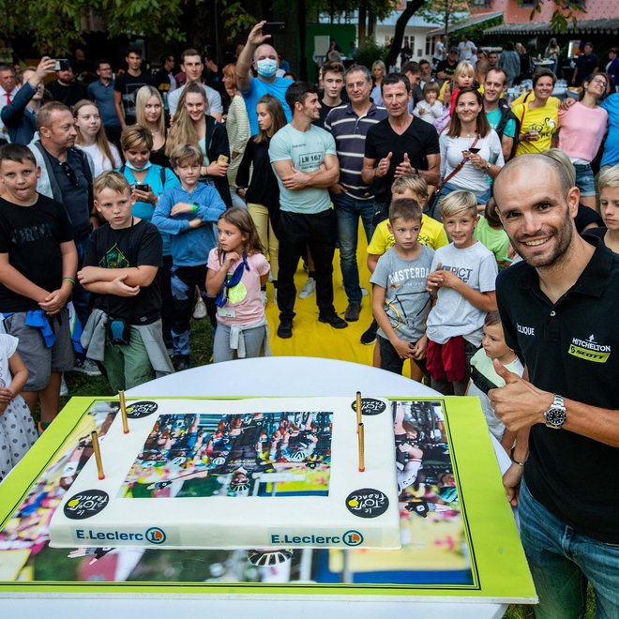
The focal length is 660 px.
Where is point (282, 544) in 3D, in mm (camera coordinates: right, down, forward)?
(-74, 653, 1833)

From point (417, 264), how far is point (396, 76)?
1944 mm

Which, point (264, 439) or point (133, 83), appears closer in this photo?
point (264, 439)

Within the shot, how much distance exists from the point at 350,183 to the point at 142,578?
395 centimetres

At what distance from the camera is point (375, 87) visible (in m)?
9.55

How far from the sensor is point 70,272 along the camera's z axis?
3.86 m

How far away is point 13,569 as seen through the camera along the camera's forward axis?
1815mm

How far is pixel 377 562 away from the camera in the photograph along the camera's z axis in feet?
5.80

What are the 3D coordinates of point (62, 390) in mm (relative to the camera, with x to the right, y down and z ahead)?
(-1737, 570, 4637)

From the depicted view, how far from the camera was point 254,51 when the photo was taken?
19.1ft

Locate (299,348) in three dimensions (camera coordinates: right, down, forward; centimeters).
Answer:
(-8, 30, 511)

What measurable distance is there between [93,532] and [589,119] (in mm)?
6279

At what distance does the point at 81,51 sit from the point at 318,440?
12.4 metres

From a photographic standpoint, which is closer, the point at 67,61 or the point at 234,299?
the point at 234,299

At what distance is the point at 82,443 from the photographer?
93.6 inches

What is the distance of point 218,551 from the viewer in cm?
184

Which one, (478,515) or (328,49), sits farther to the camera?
(328,49)

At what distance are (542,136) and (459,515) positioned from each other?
5.13 meters

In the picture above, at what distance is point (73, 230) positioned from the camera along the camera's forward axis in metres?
4.46

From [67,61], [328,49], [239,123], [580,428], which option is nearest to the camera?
[580,428]

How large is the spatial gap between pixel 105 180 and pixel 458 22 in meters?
37.1

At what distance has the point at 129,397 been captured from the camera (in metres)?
2.68

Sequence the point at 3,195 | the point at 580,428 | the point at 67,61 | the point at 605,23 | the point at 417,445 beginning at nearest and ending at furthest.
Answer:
the point at 580,428 → the point at 417,445 → the point at 3,195 → the point at 67,61 → the point at 605,23
